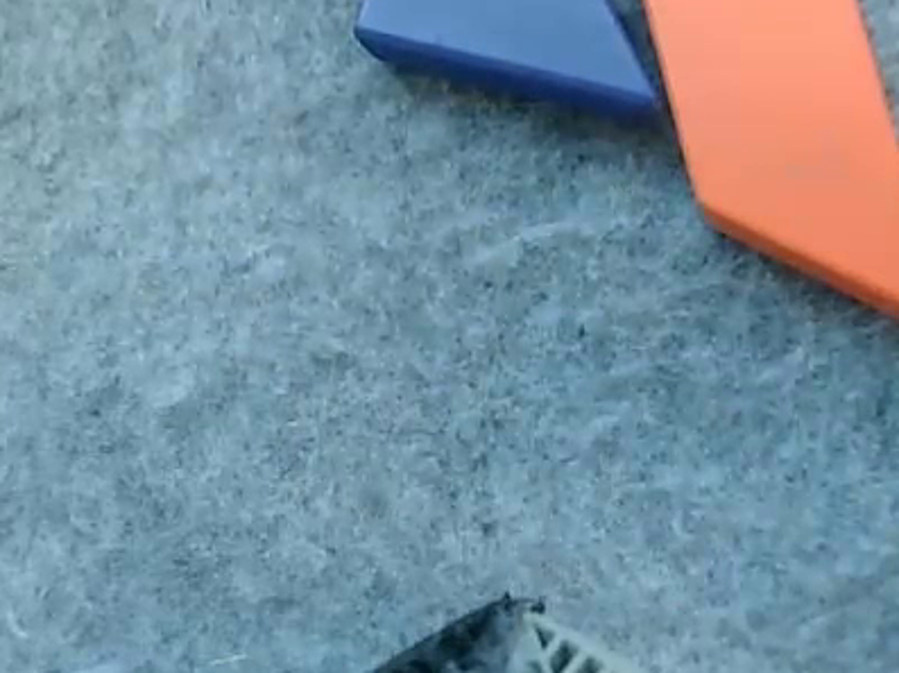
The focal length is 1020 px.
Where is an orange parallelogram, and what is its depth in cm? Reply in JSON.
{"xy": [752, 10], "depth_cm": 12.9}
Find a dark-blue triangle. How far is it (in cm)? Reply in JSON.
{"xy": [492, 5], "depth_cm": 13.9}
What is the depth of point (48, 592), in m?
0.163
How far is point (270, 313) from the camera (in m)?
0.156
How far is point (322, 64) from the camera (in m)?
0.157
